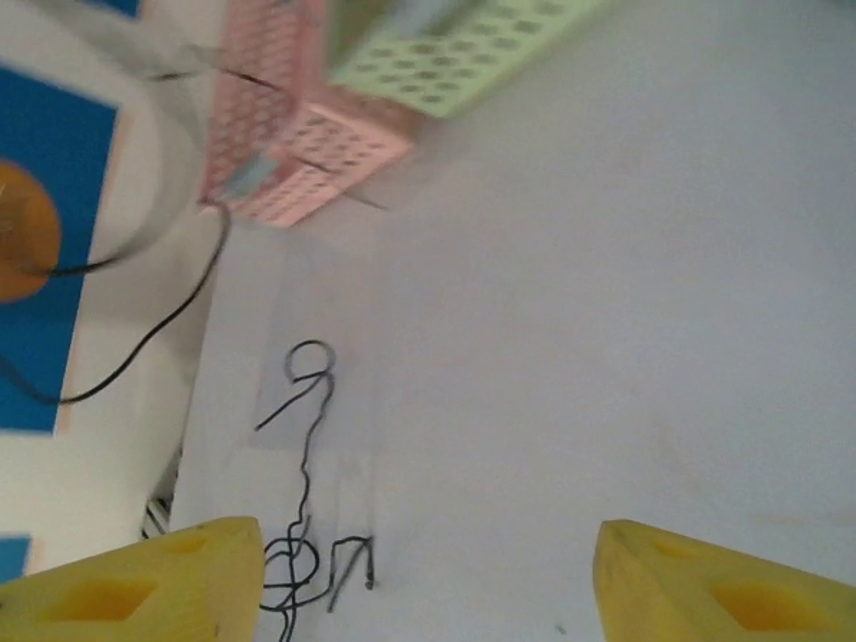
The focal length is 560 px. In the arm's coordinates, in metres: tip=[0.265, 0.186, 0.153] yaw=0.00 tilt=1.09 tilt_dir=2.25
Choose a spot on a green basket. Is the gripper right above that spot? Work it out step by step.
Green basket: at (438, 70)
Spot straight below the gripper: (765, 533)
Error right in the picture ≈ -0.112 m
Error up in the picture ≈ 0.237 m
Picture right, in the arm's axes = (cos(yaw), sin(yaw)) = (cos(0.00), sin(0.00)) = (1.000, 0.000)
Picture up, in the arm's axes = (-sin(yaw), cos(yaw)) = (0.000, 1.000)
Move = error right × picture right + error up × picture up = -0.112 × (1.000, 0.000) + 0.237 × (0.000, 1.000) = (-0.112, 0.237) m
Target = tip + move = (0.265, 0.186) + (-0.112, 0.237) = (0.153, 0.423) m
Distance to move = √((-0.112)² + 0.237²) = 0.262 m
Lined up (within 0.02 m)? 0.262 ≥ 0.02, so no
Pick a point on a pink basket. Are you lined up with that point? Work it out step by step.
Pink basket: at (295, 139)
Spot straight below the gripper: (765, 533)
Error right in the picture ≈ -0.215 m
Error up in the picture ≈ 0.236 m
Picture right, in the arm's axes = (cos(yaw), sin(yaw)) = (cos(0.00), sin(0.00)) = (1.000, 0.000)
Picture up, in the arm's axes = (-sin(yaw), cos(yaw)) = (0.000, 1.000)
Move = error right × picture right + error up × picture up = -0.215 × (1.000, 0.000) + 0.236 × (0.000, 1.000) = (-0.215, 0.236) m
Target = tip + move = (0.265, 0.186) + (-0.215, 0.236) = (0.050, 0.422) m
Distance to move = √((-0.215)² + 0.236²) = 0.319 m
Lined up (within 0.02 m)? 0.319 ≥ 0.02, so no
